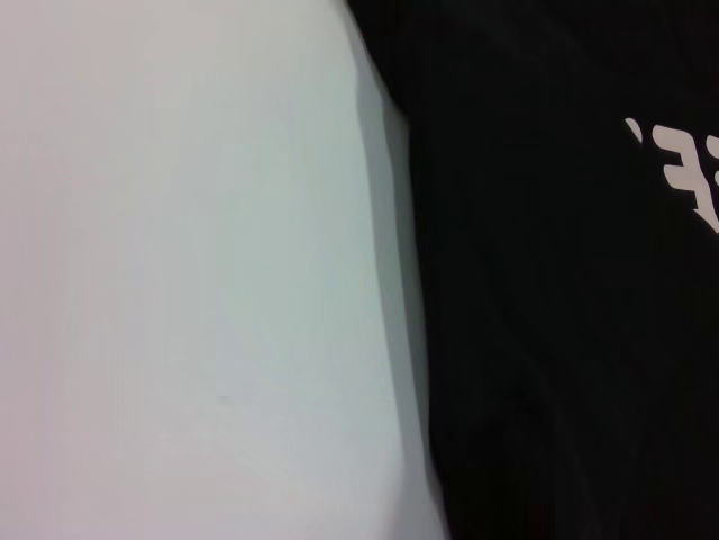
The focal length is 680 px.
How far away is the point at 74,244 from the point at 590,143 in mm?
193

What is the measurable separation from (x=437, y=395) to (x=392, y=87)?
114mm

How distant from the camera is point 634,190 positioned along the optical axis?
0.270 meters

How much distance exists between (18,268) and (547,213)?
6.64 inches

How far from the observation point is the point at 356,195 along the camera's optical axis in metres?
0.224

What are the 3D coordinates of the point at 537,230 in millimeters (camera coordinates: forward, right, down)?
(237, 64, -15)

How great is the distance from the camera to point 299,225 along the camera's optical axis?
0.686 feet

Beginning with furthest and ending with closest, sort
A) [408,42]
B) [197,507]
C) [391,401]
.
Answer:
[408,42], [391,401], [197,507]

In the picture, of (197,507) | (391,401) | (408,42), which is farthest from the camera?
(408,42)

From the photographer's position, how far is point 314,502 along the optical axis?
6.99 inches

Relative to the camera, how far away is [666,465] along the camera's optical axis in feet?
0.745

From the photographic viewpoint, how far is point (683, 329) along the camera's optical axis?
25.6 centimetres

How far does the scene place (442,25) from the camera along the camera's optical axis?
0.257 meters

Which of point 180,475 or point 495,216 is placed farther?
point 495,216

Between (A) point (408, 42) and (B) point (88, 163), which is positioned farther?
(A) point (408, 42)

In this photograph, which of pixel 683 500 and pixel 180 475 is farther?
pixel 683 500

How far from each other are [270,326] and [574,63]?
0.187 metres

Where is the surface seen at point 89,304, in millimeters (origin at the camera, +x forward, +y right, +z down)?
(169, -64, 8)

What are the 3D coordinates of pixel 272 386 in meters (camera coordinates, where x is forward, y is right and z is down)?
(0.184, -0.021, 0.030)

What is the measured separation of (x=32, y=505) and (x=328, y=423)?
0.245 ft

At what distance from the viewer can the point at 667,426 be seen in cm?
23.4

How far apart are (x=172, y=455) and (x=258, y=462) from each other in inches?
0.87

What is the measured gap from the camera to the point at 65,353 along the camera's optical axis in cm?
16.2
